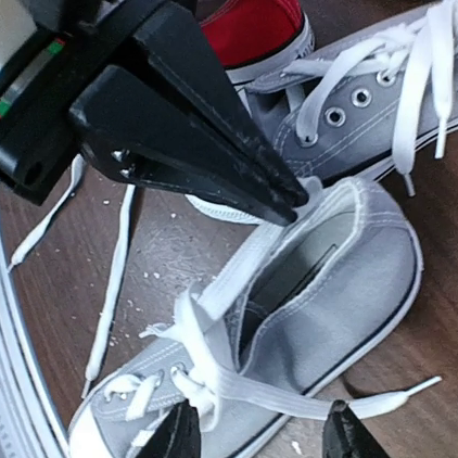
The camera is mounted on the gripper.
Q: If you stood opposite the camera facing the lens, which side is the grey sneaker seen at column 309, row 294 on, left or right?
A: left
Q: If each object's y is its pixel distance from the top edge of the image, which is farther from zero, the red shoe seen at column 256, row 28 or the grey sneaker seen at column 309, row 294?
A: the grey sneaker
